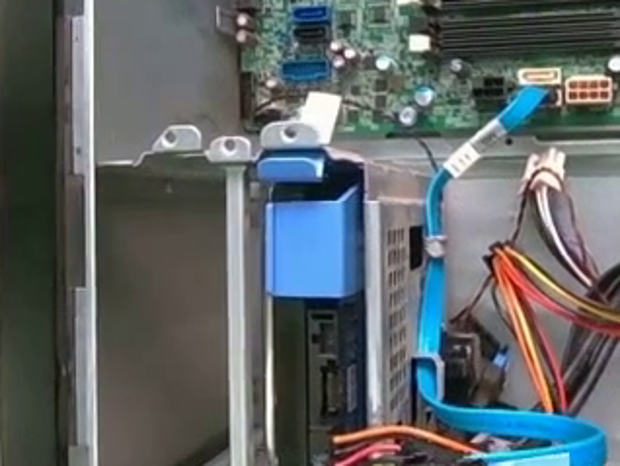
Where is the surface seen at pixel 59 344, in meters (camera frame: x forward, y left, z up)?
(0.224, 0.070, -0.031)

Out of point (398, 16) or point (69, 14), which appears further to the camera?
point (398, 16)

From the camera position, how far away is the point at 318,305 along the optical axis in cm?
21.9

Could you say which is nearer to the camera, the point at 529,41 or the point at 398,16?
the point at 529,41

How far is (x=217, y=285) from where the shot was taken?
0.363m

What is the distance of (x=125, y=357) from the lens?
0.280 meters

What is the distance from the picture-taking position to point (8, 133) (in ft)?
0.740

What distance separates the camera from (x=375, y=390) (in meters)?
0.222

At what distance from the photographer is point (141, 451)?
0.283 meters

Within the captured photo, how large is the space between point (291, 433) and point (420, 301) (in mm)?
85

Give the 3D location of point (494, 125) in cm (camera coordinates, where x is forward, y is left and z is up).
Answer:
(28.7, -7.0, 4.1)

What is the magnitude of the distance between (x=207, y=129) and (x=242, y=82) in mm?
36

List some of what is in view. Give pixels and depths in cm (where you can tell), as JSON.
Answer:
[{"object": "disk", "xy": [314, 312], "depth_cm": 21.9}, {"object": "flat blue cable", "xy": [548, 431]}]

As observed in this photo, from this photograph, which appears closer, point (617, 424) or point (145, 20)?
point (145, 20)

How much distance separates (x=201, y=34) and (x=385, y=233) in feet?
0.529

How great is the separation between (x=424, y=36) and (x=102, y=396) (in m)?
0.191

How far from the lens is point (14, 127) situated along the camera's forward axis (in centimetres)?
22.5

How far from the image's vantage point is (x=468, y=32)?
33.2 centimetres
